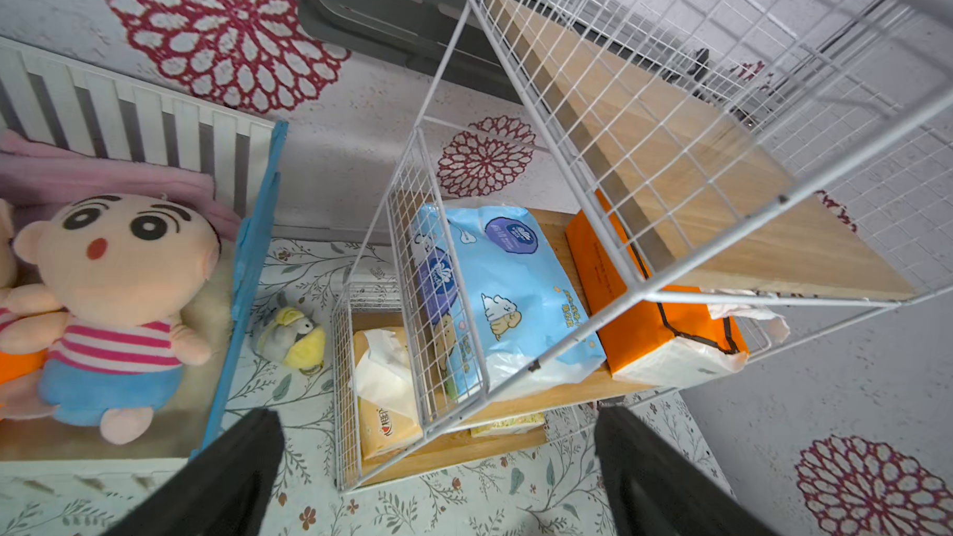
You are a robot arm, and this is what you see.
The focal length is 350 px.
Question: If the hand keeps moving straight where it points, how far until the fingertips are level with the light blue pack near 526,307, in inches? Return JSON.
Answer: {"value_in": 5}

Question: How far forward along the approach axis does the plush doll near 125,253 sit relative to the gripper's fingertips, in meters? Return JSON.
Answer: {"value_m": 0.16}

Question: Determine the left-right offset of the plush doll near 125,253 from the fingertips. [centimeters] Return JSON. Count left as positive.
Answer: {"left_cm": 24}

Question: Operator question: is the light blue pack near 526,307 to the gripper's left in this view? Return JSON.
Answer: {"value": false}

